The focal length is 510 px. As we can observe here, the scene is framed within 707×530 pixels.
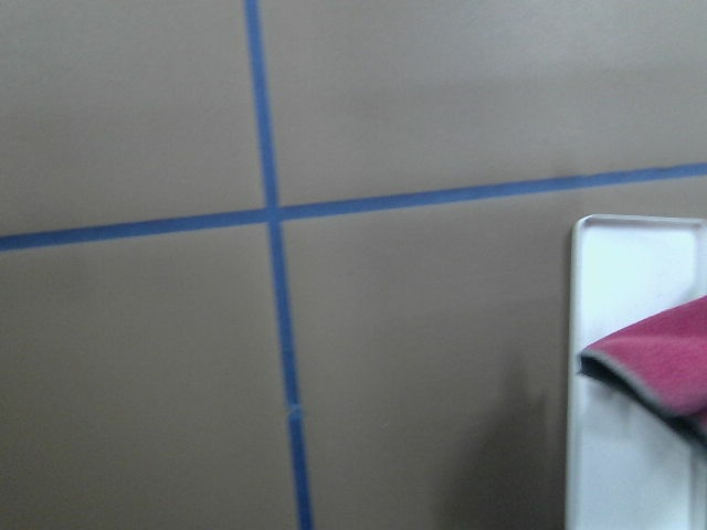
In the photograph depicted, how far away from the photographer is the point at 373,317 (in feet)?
1.184

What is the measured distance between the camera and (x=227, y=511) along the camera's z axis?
345 millimetres

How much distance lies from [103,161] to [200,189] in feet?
0.214

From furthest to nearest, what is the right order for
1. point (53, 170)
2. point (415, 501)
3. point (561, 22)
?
point (561, 22) > point (415, 501) > point (53, 170)

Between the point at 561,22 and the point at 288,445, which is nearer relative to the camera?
the point at 288,445

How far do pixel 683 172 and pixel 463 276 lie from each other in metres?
0.193

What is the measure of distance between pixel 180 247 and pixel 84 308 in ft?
0.239

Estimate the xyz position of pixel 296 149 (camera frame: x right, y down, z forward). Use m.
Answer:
(-0.040, -0.082, 0.357)

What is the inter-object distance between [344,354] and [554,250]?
0.172 metres

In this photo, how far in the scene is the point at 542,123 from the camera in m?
0.381

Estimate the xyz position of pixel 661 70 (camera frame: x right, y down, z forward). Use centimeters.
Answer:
(23.6, -15.3, 39.4)

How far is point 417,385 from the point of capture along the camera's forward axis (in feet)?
1.192

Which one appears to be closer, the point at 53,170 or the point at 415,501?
the point at 53,170

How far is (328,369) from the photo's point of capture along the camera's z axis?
1.168 ft

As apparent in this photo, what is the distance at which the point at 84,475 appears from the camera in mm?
334

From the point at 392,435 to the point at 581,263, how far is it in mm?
187

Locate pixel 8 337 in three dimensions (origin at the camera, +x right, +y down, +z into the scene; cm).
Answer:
(-22.3, 4.5, 33.1)

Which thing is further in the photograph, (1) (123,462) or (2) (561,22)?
(2) (561,22)

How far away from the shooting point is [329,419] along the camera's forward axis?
355mm

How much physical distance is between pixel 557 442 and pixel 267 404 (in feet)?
0.693

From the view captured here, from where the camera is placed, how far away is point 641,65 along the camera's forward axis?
1.285ft

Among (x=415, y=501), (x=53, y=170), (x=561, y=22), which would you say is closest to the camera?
(x=53, y=170)

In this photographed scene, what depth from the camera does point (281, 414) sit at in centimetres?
35.1
